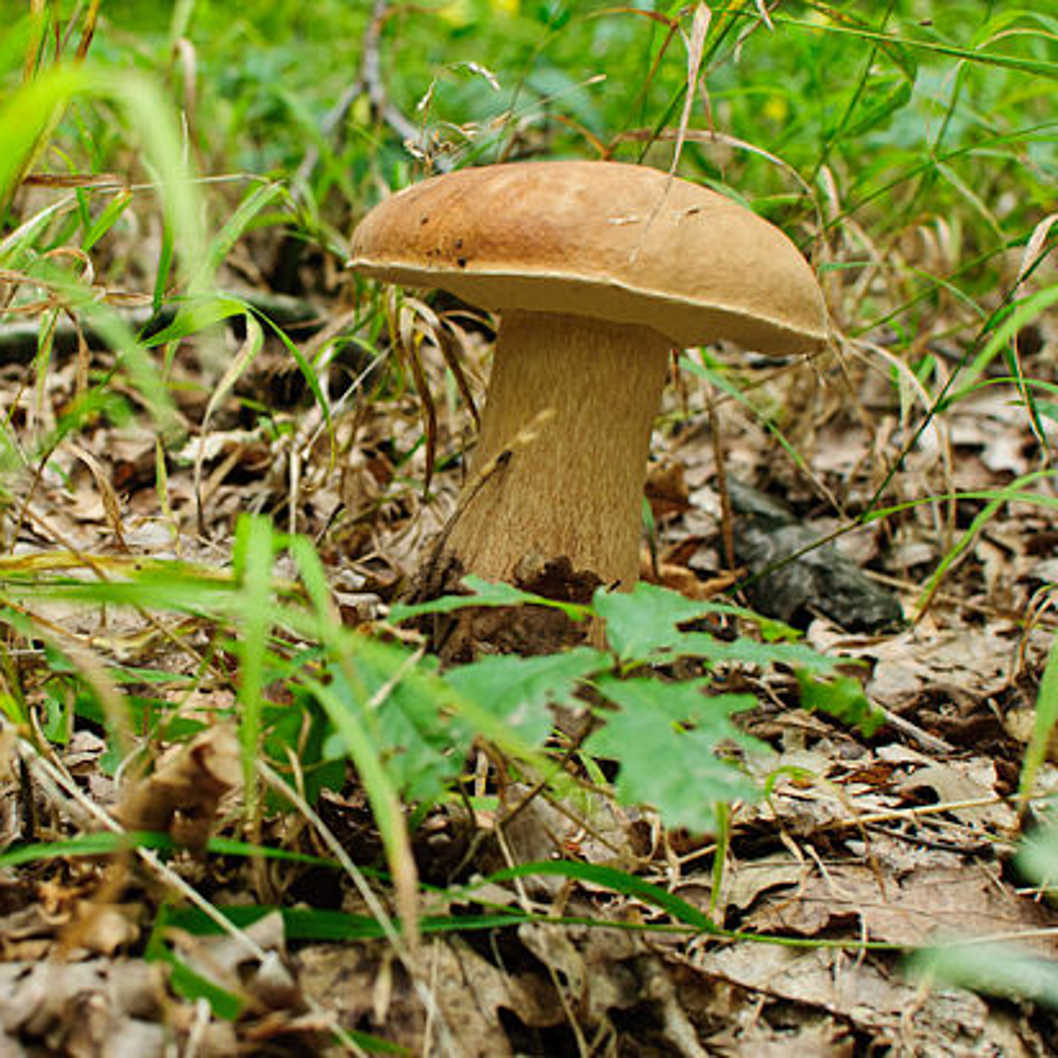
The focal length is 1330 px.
### How far would I have to move to get from the brown mushroom cap at (597, 250) to the fallen oak leaf at (186, 789) in a straight line? Reply in plain English.
The fallen oak leaf at (186, 789) lies at a distance from the brown mushroom cap at (597, 250) of about 0.170m.

### How far would I have to move to get from the point at (532, 378) to the point at (568, 445) in a straight line? Reply in plain English.
The point at (568, 445) lies at a distance from the point at (532, 378) of about 0.023m.

### How far would I have to move to get from the point at (728, 247) to the point at (481, 509) in a straight line? Reply in plain English.
The point at (481, 509) lies at a distance from the point at (728, 247) of about 0.109m.

### the brown mushroom cap at (597, 250) vs the fallen oak leaf at (186, 789), which is further away
Reply in plain English.
From the camera's viewpoint, the farther of the brown mushroom cap at (597, 250) and the fallen oak leaf at (186, 789) is the brown mushroom cap.

### When you look at this picture and think about how far things are from the camera, which would you say is nearer, the point at (568, 445) or the point at (728, 247)? Reply in plain English.
Weighing the point at (568, 445) against the point at (728, 247) for camera distance, the nearer is the point at (728, 247).

### Estimate depth: the point at (532, 378). Reply in plain English.
The point at (532, 378) has a depth from the camera of 0.402m.

### Say the depth of the point at (481, 509). Reply in plain English.
The camera is separated from the point at (481, 509) by 0.409m.

